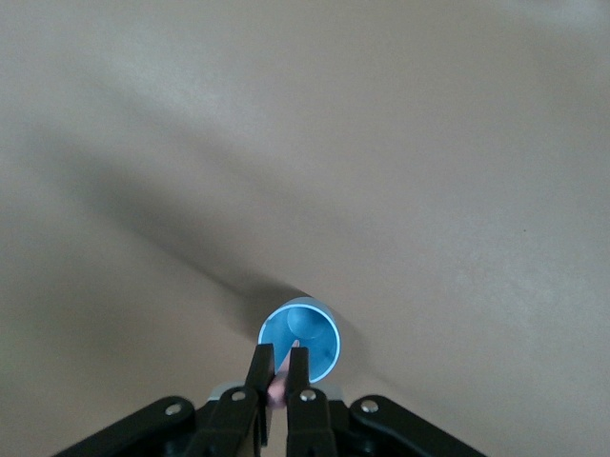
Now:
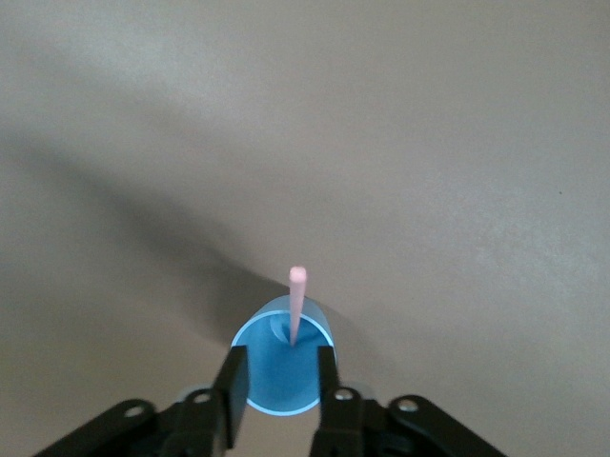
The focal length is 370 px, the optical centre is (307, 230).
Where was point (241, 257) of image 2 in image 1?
[266, 264]
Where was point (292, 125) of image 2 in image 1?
[314, 162]
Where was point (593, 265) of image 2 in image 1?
[549, 290]
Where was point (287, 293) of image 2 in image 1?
[301, 297]
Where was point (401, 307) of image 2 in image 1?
[393, 314]
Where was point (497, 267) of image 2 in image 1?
[472, 286]
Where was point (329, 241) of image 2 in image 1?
[338, 256]
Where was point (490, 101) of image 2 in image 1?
[471, 154]
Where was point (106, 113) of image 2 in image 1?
[167, 142]
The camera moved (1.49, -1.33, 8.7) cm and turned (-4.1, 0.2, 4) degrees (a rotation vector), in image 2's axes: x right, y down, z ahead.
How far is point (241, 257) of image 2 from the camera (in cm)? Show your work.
Match in image 1: (266, 264)
Lens distortion: small
Corrected for the turn = (266, 264) rotated by (4.1, -0.2, -4) degrees = (266, 240)
Parallax in x = 266 - 241 = 25 px
Pixels from centre = 266 - 307 = -41 px
Depth = (focal length * move right - pixels from centre * move ahead) / parallax = (370 * 1.49 - (-41) * 8.7) / 25 = (551.3 - (-356.7)) / 25 = 908 / 25 = 36.3 cm
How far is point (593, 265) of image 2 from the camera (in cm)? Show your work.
Match in image 1: (549, 290)
Lens distortion: small
Corrected for the turn = (549, 290) rotated by (4.1, -0.2, -4) degrees = (548, 246)
Parallax in x = 548 - 593 = -45 px
Pixels from centre = 548 - 307 = 241 px
Depth = (focal length * move right - pixels from centre * move ahead) / parallax = (370 * 1.49 - 241 * 8.7) / (-45) = (551.3 - 2096.7) / (-45) = -1545.4 / (-45) = 34.3 cm
